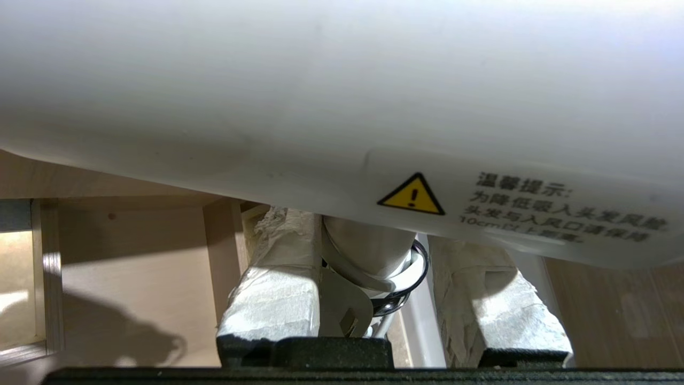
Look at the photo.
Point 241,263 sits 62.0 cm from the camera.
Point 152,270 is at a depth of 62.5 cm.
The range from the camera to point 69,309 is 53.1 cm.
